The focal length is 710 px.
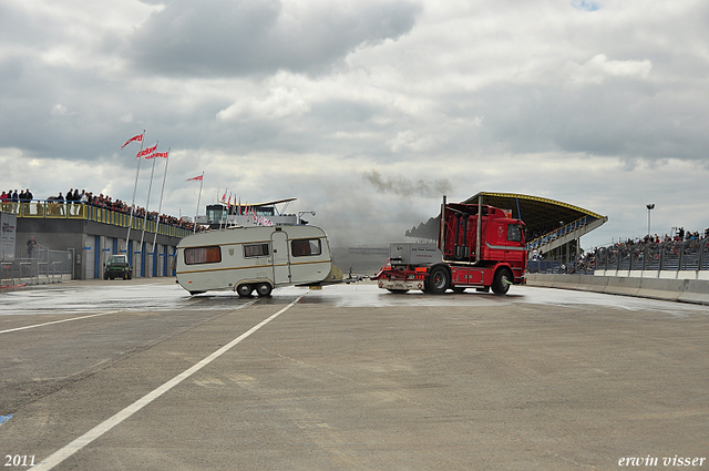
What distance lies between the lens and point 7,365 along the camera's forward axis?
9.62m

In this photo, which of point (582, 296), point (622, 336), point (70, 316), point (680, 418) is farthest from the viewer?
point (582, 296)

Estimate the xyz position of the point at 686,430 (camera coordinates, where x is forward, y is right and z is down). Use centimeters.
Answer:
(588, 273, 161)

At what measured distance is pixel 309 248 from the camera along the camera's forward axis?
84.8ft

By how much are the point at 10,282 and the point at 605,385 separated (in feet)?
117

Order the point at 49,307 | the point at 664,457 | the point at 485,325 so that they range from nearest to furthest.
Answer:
1. the point at 664,457
2. the point at 485,325
3. the point at 49,307

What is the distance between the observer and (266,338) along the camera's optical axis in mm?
12727

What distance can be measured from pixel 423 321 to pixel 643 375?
302 inches

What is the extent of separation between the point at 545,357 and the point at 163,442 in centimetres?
634

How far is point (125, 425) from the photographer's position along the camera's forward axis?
6121mm

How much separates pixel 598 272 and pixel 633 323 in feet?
84.8

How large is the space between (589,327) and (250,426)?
402 inches

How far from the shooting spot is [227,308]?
2086cm

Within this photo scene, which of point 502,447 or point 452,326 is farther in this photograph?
point 452,326

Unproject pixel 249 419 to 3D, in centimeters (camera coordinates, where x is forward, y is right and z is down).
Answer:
(634, -93, 163)

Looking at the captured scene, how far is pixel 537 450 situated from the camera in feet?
17.5

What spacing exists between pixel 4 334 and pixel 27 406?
24.9ft

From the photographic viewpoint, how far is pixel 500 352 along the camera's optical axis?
35.3 ft

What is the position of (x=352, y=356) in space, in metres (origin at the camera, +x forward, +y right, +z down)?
(10.42, -0.02, 1.76)

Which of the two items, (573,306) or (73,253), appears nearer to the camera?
(573,306)

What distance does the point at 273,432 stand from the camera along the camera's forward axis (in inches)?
231

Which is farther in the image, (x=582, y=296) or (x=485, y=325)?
(x=582, y=296)

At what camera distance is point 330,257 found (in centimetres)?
2584
